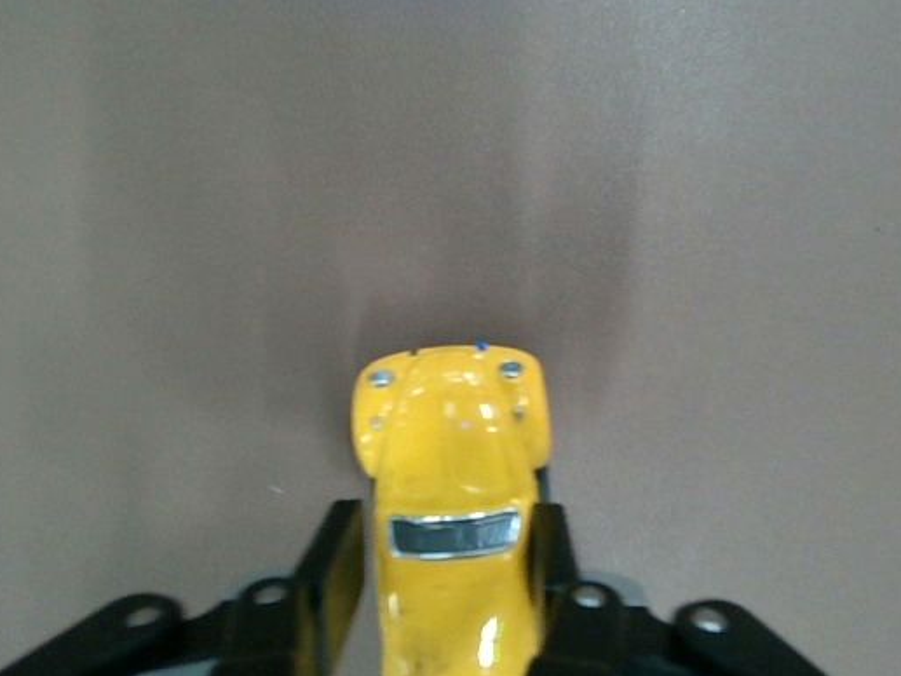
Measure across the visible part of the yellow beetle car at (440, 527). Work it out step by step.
Physical size ~ 3.3 cm
Edge pixels: (373, 527), (530, 527)
Size in pixels = 530 - 373 = 157 px
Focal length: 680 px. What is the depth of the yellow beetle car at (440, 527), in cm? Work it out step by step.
Distance from the camera = focal length * physical size / size in pixels = 680 * 3.3 / 157 = 14.3 cm
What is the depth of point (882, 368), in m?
0.173
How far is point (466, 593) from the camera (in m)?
0.139
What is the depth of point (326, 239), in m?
0.169
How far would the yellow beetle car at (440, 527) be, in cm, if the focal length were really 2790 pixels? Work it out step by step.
Distance from the camera = focal length * physical size / size in pixels = 2790 * 3.3 / 157 = 58.6 cm
